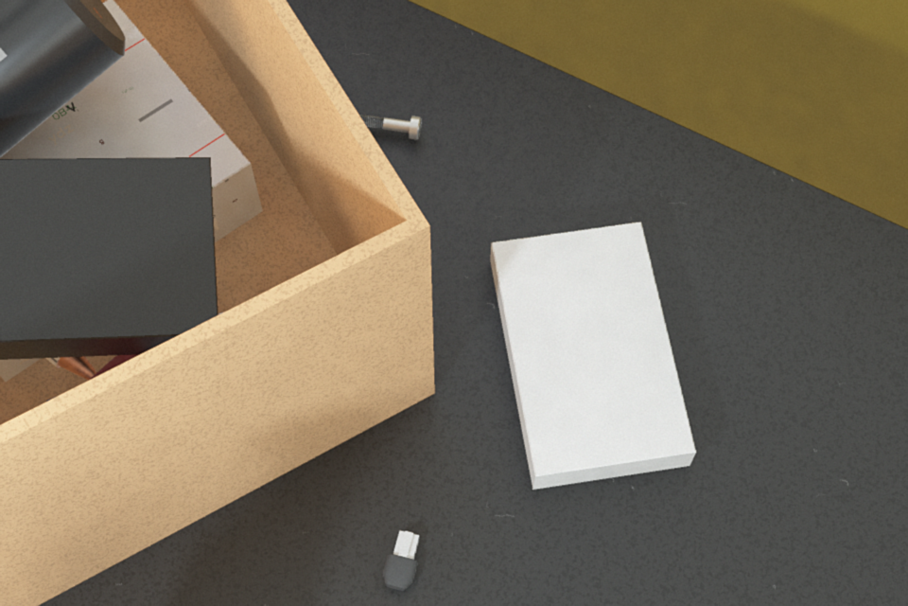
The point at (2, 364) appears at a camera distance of 86.2 cm.
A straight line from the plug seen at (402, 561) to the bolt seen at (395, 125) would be 29.3 cm long.
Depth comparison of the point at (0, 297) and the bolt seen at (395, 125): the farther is the bolt seen at (395, 125).
